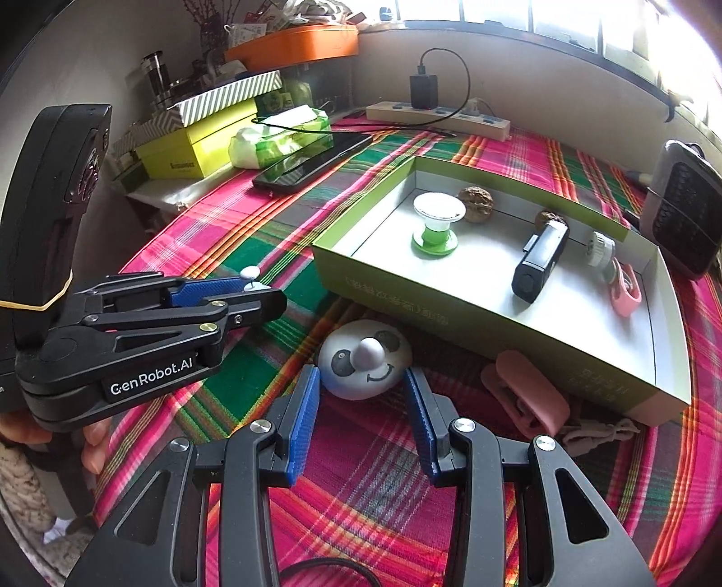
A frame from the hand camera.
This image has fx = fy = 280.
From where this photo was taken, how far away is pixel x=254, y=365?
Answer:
14.7 cm
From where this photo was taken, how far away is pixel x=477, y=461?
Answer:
6.1 cm
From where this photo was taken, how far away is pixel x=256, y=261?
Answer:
20.4 cm
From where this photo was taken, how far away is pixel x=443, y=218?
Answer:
15.7 cm
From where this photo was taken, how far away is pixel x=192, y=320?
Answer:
10.1 cm
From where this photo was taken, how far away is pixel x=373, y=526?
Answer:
9.0 cm
